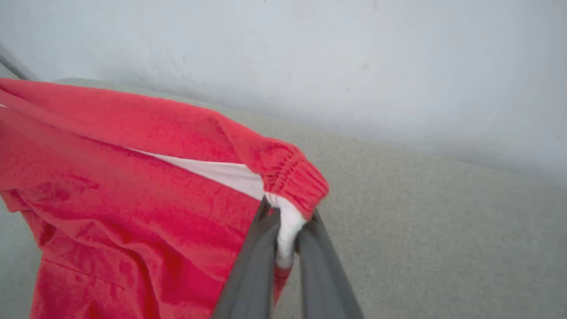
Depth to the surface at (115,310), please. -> 197 mm
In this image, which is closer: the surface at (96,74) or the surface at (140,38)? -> The surface at (140,38)
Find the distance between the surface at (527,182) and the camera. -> 283 mm
